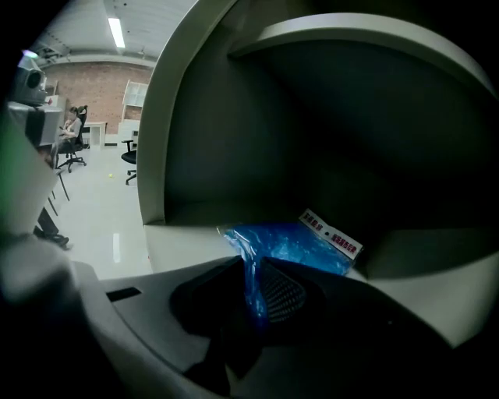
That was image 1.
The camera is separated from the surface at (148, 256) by 0.079 m.
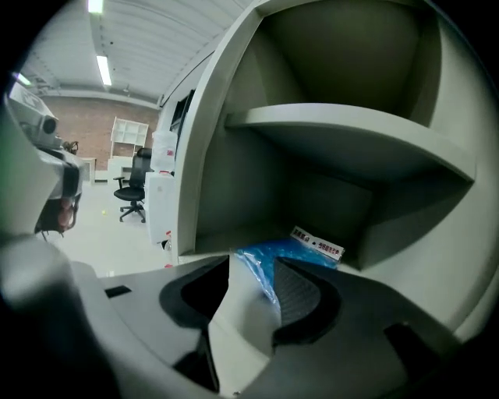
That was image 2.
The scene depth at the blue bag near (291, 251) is 0.205 m.
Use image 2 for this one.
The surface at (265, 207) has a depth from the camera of 0.342 m.
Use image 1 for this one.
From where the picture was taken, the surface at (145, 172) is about 0.078 m away.
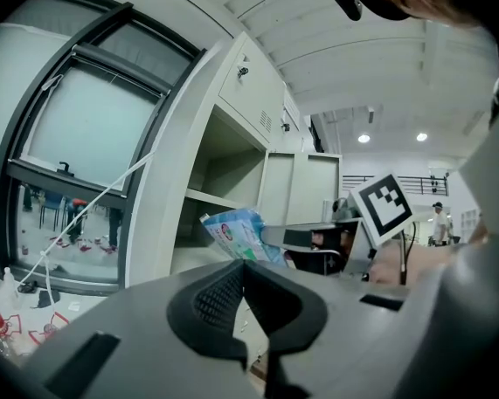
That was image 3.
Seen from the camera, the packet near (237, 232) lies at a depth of 0.206 m.
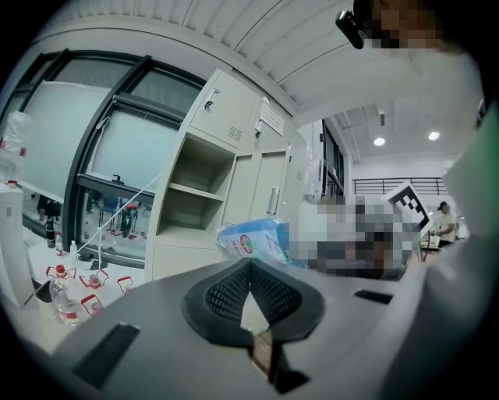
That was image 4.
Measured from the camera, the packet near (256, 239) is 0.164 m away.
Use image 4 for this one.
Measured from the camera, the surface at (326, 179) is 3.097 m away.
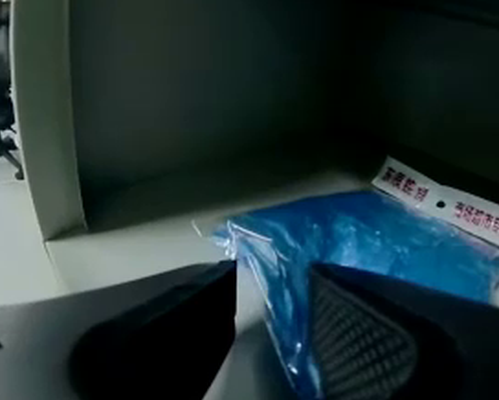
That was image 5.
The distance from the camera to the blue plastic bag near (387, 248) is 0.155 m.
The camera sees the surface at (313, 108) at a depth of 0.332 m.
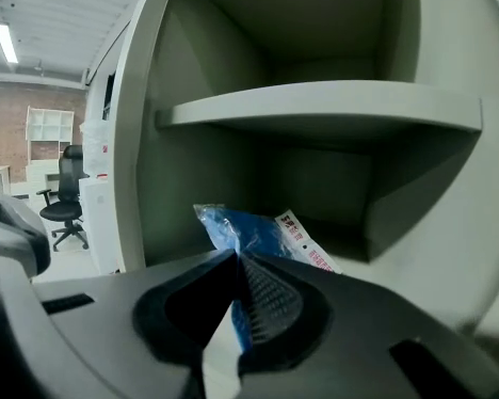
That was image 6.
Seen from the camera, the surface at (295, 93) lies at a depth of 0.087 m.
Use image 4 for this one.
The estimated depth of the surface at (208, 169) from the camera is 0.862 m.
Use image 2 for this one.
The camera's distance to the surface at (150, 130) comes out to 2.662 m.
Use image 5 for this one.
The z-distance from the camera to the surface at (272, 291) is 0.134 m.
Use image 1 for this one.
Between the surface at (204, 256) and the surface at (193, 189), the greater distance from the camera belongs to the surface at (193, 189).
